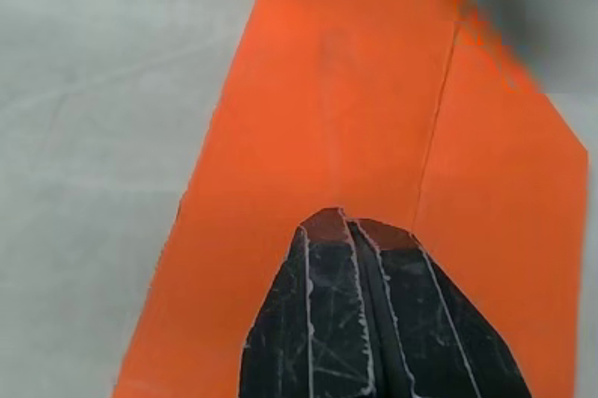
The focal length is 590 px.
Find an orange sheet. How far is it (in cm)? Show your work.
Location: (374, 101)
Endpoints: (205, 141), (579, 275)
Apparent span = √((579 - 205)² + (275 - 141)²) = 397 px
True span ≈ 6.9 cm
Distance = focal length · true span / apparent span = 590 · 6.9 / 397 = 10.3 cm
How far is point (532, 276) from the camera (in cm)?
10.1
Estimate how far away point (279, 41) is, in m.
0.11
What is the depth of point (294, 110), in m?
0.11
